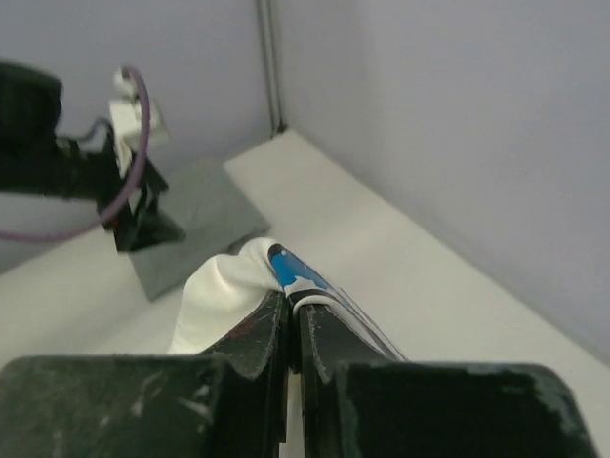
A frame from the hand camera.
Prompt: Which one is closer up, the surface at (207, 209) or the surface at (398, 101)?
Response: surface at (398, 101)

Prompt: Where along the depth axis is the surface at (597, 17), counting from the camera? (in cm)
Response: 35.8

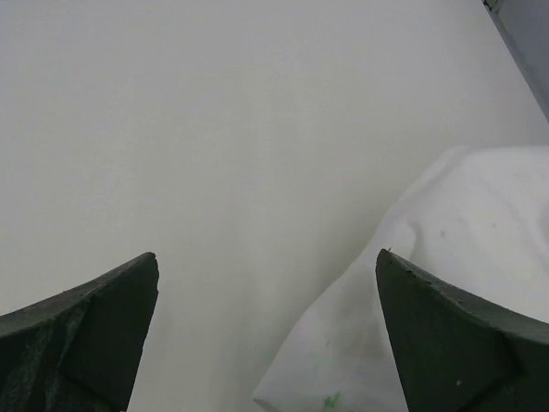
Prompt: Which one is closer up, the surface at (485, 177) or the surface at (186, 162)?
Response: surface at (485, 177)

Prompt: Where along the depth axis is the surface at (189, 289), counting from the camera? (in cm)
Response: 26.6

